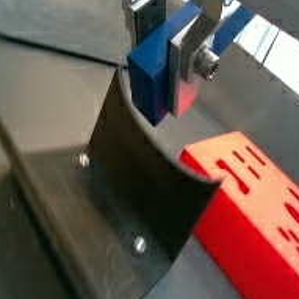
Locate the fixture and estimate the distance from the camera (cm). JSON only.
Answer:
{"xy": [113, 221], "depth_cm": 19.8}

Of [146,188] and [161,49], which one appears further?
[146,188]

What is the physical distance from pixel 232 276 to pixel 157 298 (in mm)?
92

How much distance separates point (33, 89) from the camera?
0.887ft

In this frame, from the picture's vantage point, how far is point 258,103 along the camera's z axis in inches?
21.96

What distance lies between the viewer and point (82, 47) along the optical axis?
40.2cm

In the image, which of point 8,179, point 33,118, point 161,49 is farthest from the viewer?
point 33,118

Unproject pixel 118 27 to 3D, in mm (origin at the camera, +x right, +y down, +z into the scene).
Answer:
(-63, -184, 481)

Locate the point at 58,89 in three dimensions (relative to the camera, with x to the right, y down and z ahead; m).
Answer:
(-0.112, -0.055, 0.299)

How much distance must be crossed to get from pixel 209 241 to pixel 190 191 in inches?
3.11

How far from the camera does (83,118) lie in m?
0.289

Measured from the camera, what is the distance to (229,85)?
589 millimetres

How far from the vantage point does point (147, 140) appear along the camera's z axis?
20.8 cm

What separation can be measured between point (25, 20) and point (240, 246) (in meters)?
0.336

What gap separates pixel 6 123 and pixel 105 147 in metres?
0.088

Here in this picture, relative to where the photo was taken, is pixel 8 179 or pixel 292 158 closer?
pixel 8 179

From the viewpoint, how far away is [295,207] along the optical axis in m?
0.318

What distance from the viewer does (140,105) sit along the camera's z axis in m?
0.145
